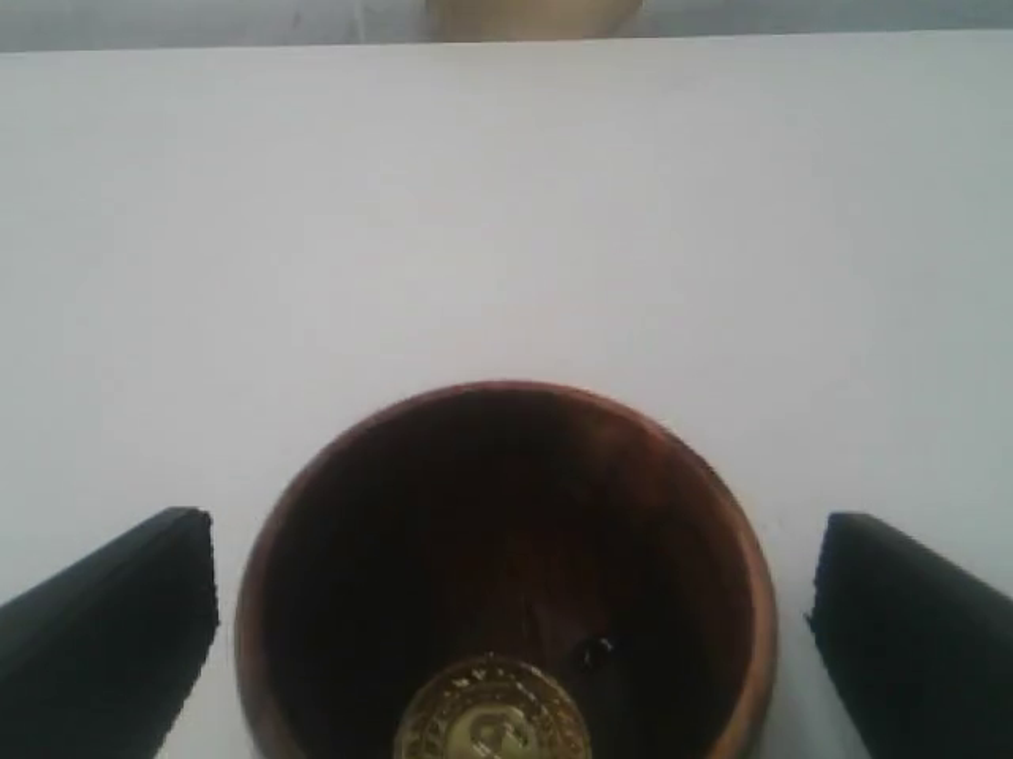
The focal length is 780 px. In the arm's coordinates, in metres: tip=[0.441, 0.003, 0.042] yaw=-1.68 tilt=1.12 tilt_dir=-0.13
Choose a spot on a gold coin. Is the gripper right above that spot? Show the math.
Gold coin: at (491, 707)
Going straight down, the gripper lands at: (506, 667)
Error right in the image ≈ -0.003 m
Error up in the image ≈ -0.007 m
Image right, in the arm's axes = (cos(yaw), sin(yaw)) = (cos(-1.68), sin(-1.68)) = (-0.109, -0.994)
Image up, in the arm's axes = (-sin(yaw), cos(yaw)) = (0.994, -0.109)
Move = error right × image right + error up × image up = -0.003 × (-0.109, -0.994) + (-0.007) × (0.994, -0.109) = (-0.007, 0.004) m
New position = tip + move = (0.441, 0.003) + (-0.007, 0.004) = (0.434, 0.007) m
Distance to move = √((-0.007)² + 0.004²) = 0.008 m
Lined up (within 0.02 m)? 0.008 < 0.02, so yes
